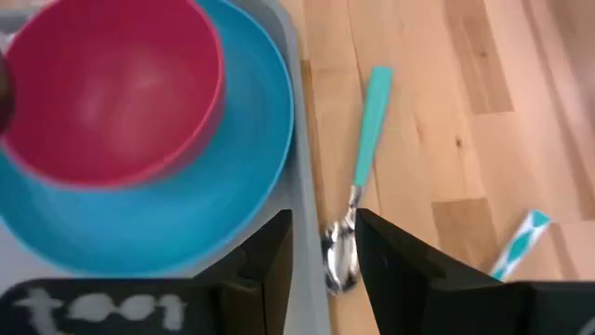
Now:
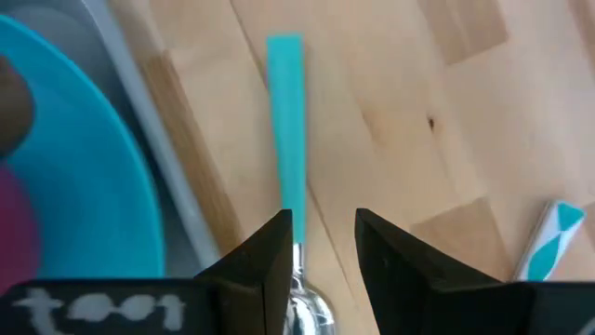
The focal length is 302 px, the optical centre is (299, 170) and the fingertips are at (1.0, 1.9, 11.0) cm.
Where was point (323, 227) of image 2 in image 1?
[376, 186]
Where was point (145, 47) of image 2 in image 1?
[301, 53]
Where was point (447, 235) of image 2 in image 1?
[457, 215]
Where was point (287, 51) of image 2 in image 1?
[383, 76]
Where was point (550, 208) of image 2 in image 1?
[528, 213]
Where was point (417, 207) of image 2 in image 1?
[439, 192]
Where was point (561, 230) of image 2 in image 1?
[534, 227]
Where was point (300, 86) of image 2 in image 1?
[385, 96]
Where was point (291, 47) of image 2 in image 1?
[386, 74]
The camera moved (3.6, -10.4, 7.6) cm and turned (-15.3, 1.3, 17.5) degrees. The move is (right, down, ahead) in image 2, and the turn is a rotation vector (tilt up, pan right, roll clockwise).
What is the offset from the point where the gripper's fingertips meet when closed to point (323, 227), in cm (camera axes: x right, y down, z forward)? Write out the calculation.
Match in image 1: (376, 186)
Lens distortion: small
Without the rotation = (376, 186) rotated by (15.3, -1.3, -17.5) degrees = (360, 82)
Shift in y = 82 - 227 = -145 px
Pixels from centre = 82 - 170 = -88 px
Depth = (focal length · move down - pixels from centre · move ahead) / shift = (302 · (-10.4) - (-88) · 7.6) / (-145) = (-3140.8 - (-668.8)) / (-145) = -2472 / (-145) = 17.0 cm
Right of the camera = (x - centre x) · depth / focal length = (323 - 299) · 17.0 / 302 = 1.4 cm
Down from the camera = (y - centre y) · depth / focal length = (227 - 170) · 17.0 / 302 = 3.2 cm
From the fingertips = (right, down, depth) - fingertips = (1.4, 3.2, 17.0) - (1.0, 1.9, 11.0) = (0.4, 1.3, 6.0) cm
Would closing now pinch that exact spot? no
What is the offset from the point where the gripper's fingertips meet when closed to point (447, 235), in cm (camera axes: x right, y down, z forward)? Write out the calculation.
Match in image 1: (457, 215)
Lens distortion: small
Without the rotation = (457, 215) rotated by (15.3, -1.3, -17.5) degrees = (445, 86)
Shift in y = 86 - 235 = -149 px
Pixels from centre = 86 - 170 = -84 px
Depth = (focal length · move down - pixels from centre · move ahead) / shift = (302 · (-10.4) - (-84) · 7.6) / (-149) = (-3140.8 - (-638.4)) / (-149) = -2502.4 / (-149) = 16.8 cm
Right of the camera = (x - centre x) · depth / focal length = (447 - 299) · 16.8 / 302 = 8.2 cm
Down from the camera = (y - centre y) · depth / focal length = (235 - 170) · 16.8 / 302 = 3.6 cm
From the fingertips = (right, down, depth) - fingertips = (8.2, 3.6, 16.8) - (1.0, 1.9, 11.0) = (7.2, 1.7, 5.8) cm
Would closing now pinch that exact spot? no
